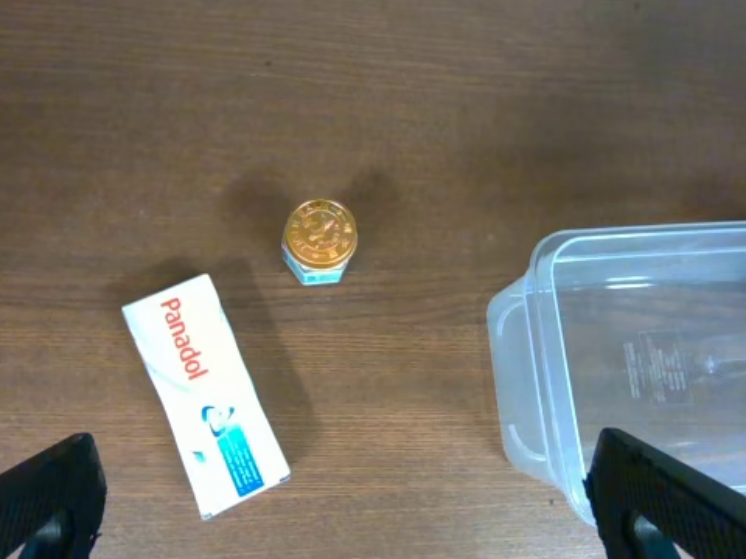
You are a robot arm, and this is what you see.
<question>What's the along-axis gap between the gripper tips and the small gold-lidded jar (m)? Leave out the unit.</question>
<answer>0.188</answer>
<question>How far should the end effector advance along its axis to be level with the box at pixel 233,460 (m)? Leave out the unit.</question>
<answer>0.122</answer>
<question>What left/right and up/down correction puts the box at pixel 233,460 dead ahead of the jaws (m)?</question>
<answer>left 0.061, down 0.126</answer>
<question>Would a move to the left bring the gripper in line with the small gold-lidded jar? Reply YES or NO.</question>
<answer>YES</answer>
